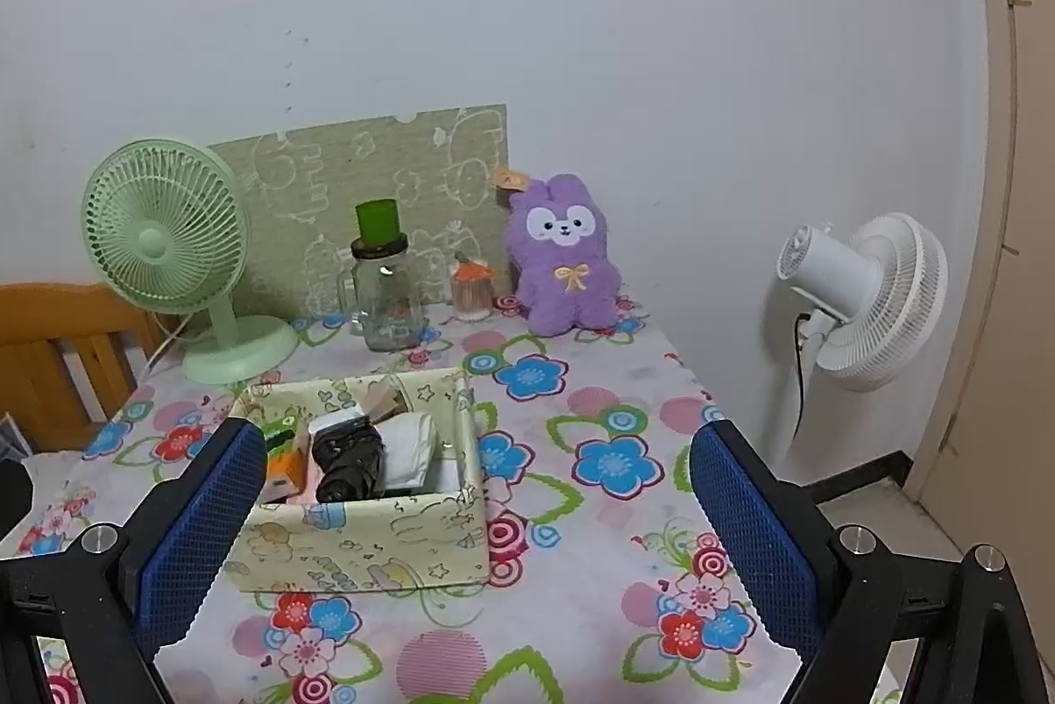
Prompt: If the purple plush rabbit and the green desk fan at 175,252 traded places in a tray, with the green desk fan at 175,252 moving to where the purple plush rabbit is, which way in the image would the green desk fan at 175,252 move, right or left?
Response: right

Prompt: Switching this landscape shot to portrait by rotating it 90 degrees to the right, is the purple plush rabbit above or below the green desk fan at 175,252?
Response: below

